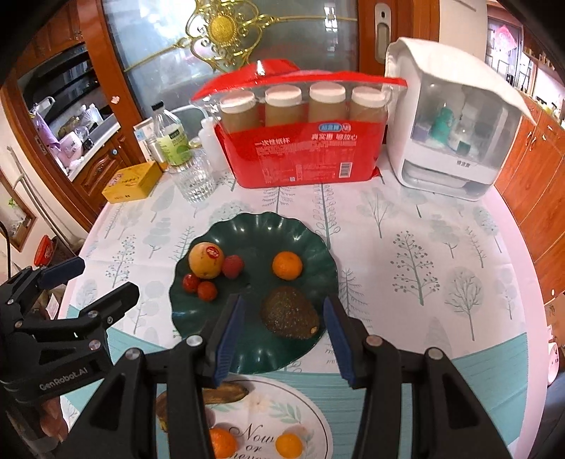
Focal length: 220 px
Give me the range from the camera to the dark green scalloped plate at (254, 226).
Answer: 342 mm
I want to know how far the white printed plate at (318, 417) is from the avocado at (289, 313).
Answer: 144 mm
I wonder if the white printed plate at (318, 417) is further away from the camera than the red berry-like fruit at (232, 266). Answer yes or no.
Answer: No
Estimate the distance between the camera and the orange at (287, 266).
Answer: 280 mm
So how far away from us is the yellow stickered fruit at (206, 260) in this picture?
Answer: 280 mm
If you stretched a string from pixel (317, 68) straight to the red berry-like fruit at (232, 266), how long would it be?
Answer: 467 mm
